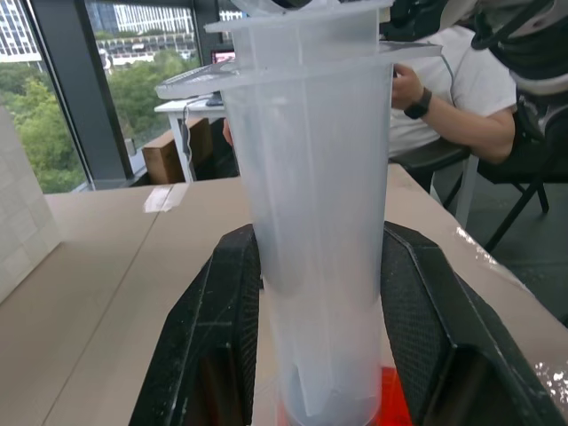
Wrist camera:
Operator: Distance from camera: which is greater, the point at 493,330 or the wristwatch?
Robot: wristwatch
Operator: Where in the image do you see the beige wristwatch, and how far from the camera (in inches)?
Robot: no beige wristwatch in view
